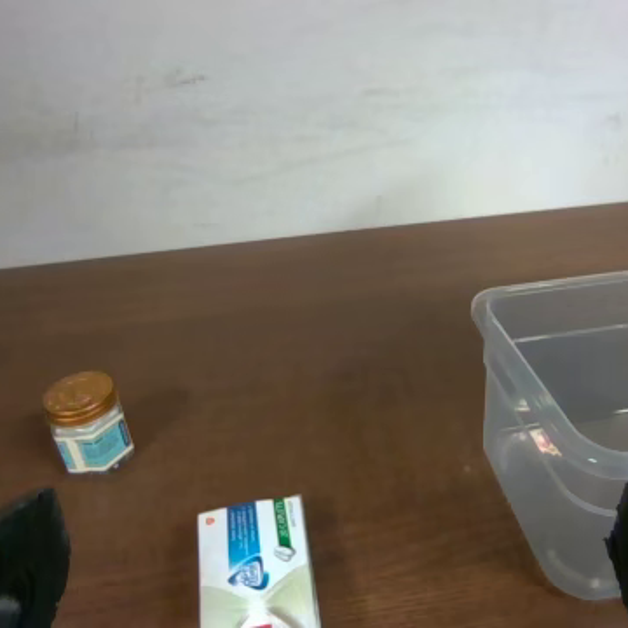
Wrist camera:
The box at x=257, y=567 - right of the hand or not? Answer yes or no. No.
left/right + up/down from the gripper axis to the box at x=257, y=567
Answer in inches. Aligning the claw with the box at x=257, y=567 in the gripper's frame takes 1.5 inches left and 5.3 inches down.
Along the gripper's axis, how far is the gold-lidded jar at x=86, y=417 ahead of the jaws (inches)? Around 7.2 inches forward.
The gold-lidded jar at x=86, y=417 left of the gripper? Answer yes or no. Yes.
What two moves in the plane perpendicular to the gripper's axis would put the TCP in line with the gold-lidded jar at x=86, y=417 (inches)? Move the gripper 5.6 inches left and 4.5 inches down.
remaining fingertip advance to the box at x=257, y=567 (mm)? Around 100 millimetres forward.
